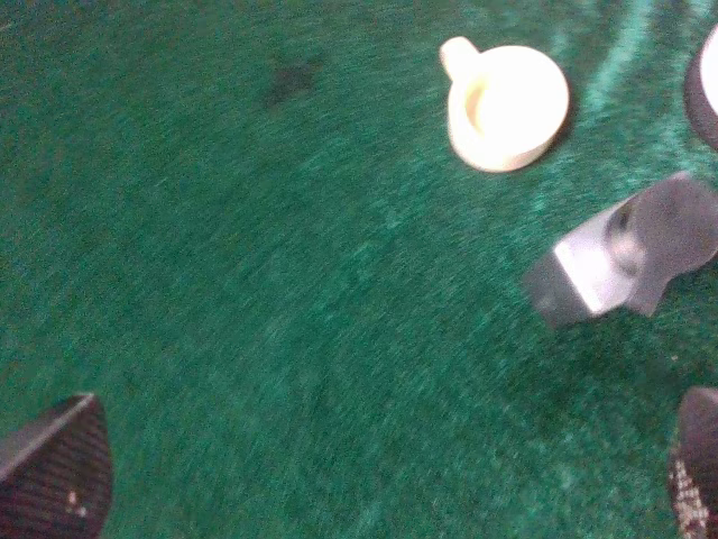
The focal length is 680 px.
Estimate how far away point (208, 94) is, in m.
0.402
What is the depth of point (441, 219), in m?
0.380
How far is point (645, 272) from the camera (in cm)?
23.8
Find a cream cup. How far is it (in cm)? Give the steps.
Pixel: (507, 104)
Edges: (505, 46), (505, 171)
Size in pixels = 171 - 46 = 125 px
Actual size: about 6.4 cm
Distance from the camera = focal length * actual size / size in pixels = 680 * 6.4 / 125 = 34.8 cm
